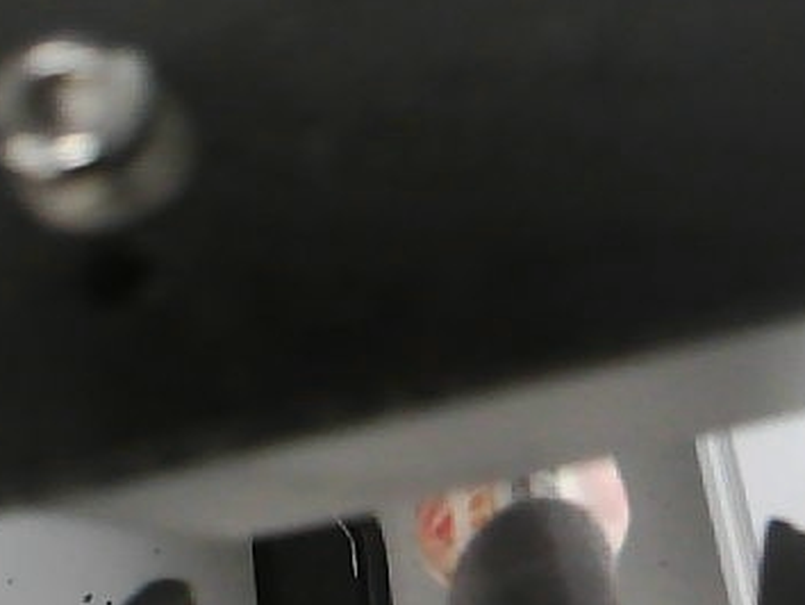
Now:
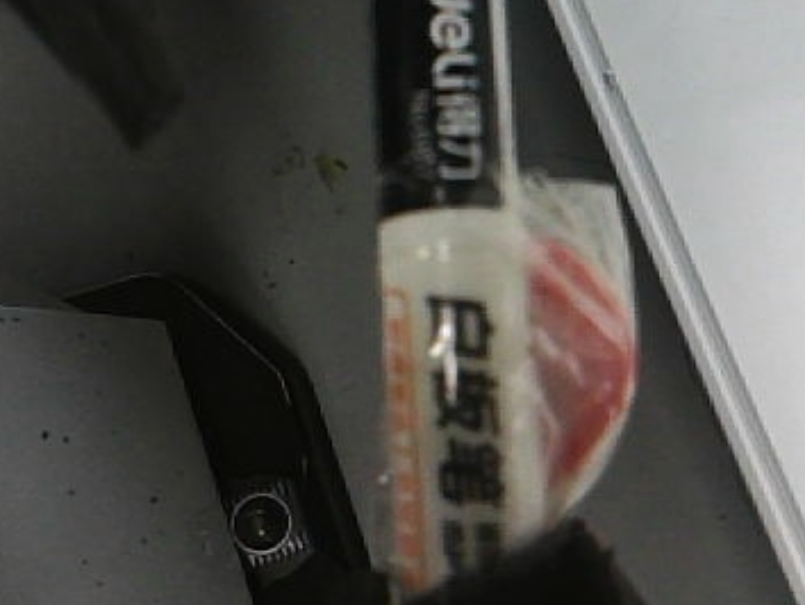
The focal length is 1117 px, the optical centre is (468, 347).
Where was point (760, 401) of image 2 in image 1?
out of view
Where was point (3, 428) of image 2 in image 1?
[43, 591]
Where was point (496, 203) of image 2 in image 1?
moved
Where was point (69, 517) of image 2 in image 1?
out of view
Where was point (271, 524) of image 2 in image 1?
out of view
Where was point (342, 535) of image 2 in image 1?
out of view
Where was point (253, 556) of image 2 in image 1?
out of view
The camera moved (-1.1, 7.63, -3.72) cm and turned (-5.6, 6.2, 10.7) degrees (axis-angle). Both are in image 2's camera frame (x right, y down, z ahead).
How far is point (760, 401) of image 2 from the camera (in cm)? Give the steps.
Same point in image 1: out of view, so can't triangulate
Estimated depth ≈ 42.5 cm
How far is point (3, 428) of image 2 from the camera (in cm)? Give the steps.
Same point in image 1: (43, 591)
Lens distortion: small
With the camera's turn undone = (43, 591) rotated by (5.6, -6.2, -10.7) degrees = (-46, 575)
Disparity in y = 575 - 428 = 147 px
Pixels from centre = 575 - 347 = 228 px
Depth = (focal length · move down - pixels from centre · move ahead) / disparity = (1117 · 7.63 - 228 · (-3.72)) / 147 = (8522.71 - (-848.16)) / 147 = 9370.87 / 147 = 63.7 cm
